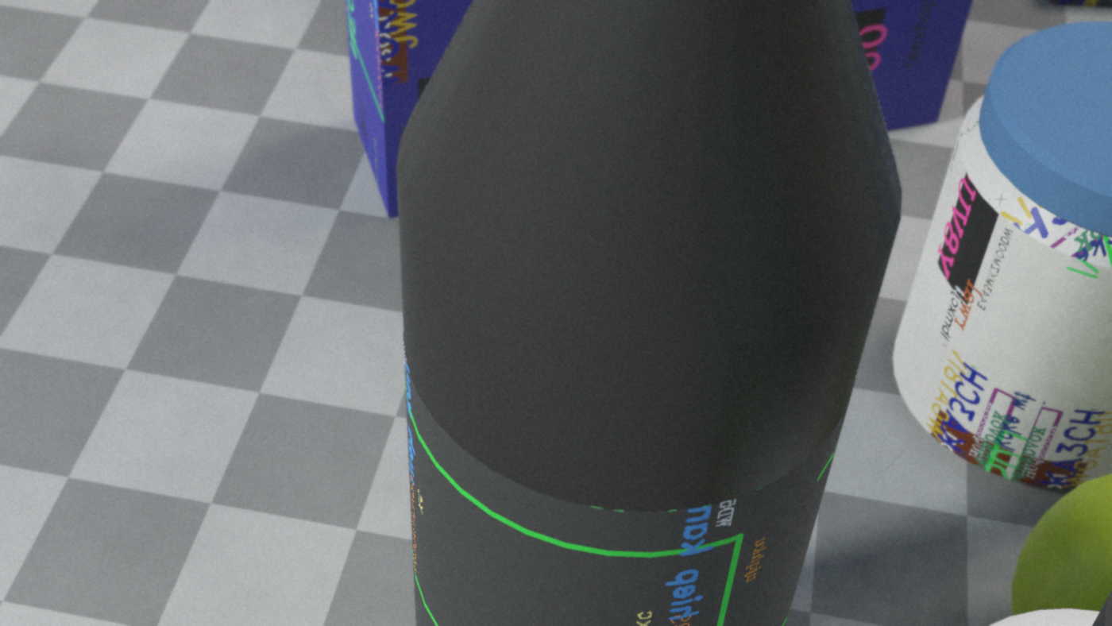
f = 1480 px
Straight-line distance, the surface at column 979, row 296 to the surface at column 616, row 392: 20.8 centimetres.
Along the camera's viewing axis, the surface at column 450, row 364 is 21.9 centimetres out.
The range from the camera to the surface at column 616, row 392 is 20.3 centimetres.
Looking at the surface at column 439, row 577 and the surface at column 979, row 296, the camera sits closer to the surface at column 439, row 577.
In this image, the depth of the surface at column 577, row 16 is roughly 18.4 centimetres.
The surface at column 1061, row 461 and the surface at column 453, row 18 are 21.4 centimetres apart.
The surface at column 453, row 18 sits 43.8 centimetres from the camera.
